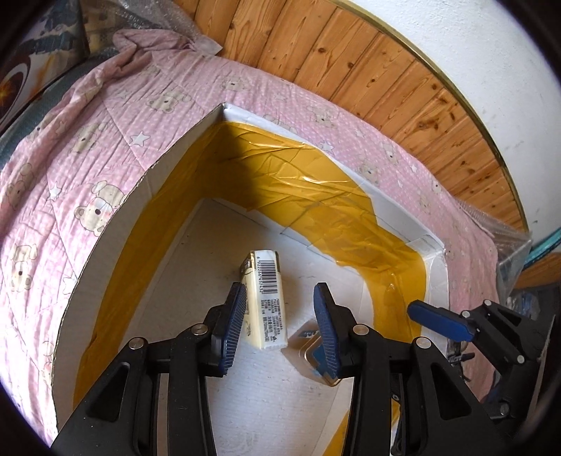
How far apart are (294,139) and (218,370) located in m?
0.131

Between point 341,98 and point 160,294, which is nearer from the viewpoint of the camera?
point 160,294

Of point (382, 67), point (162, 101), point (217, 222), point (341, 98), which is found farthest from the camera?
point (341, 98)

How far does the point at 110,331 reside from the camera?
3.81 inches

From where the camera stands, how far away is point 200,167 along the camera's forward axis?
0.146 meters

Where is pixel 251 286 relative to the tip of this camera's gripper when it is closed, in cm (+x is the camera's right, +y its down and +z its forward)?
(-1.9, 0.4, 2.2)

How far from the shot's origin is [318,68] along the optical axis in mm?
354

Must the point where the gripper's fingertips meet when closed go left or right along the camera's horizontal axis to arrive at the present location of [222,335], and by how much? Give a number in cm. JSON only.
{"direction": "left", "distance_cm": 2.1}

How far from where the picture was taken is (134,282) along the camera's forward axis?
119mm

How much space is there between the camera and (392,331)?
177 millimetres

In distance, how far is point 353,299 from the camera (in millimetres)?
242

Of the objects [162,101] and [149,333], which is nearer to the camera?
[149,333]

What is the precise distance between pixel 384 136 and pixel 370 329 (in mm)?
494

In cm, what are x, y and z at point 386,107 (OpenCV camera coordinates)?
(24.6, -28.3, 38.6)

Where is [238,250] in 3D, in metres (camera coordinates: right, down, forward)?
(-0.039, 0.018, 0.212)

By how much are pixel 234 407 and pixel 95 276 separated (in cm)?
16.9

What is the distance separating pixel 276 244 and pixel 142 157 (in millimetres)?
189

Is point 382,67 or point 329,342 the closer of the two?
point 329,342

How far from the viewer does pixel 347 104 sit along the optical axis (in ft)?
1.357

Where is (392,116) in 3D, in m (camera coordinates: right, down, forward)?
(0.268, -0.270, 0.400)

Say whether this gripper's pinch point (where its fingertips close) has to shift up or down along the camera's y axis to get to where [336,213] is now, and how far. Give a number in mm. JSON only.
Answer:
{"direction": "up", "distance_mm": 51}

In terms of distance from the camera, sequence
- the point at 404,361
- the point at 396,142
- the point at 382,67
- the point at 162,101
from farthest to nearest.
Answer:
the point at 396,142 → the point at 382,67 → the point at 162,101 → the point at 404,361

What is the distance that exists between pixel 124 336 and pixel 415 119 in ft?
2.029

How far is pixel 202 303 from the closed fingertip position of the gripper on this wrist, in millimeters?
88

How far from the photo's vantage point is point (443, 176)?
48.3cm

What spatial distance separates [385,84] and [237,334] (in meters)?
0.502

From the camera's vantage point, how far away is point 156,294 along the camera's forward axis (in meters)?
0.164
